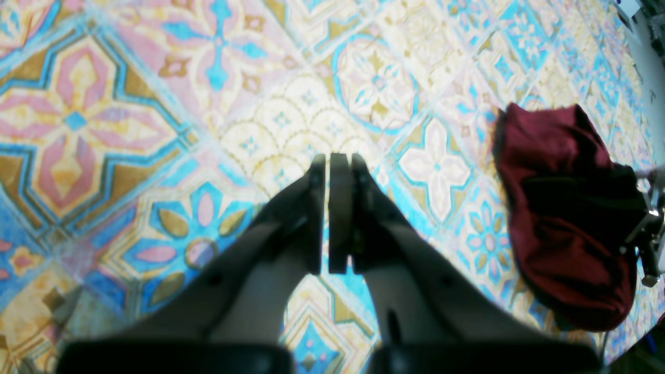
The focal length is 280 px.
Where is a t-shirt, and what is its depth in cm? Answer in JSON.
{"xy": [561, 208], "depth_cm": 29.2}
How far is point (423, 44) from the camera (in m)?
0.27
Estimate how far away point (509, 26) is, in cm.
35.4
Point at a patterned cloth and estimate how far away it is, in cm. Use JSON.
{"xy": [156, 104], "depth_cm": 15.6}
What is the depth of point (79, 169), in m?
0.14
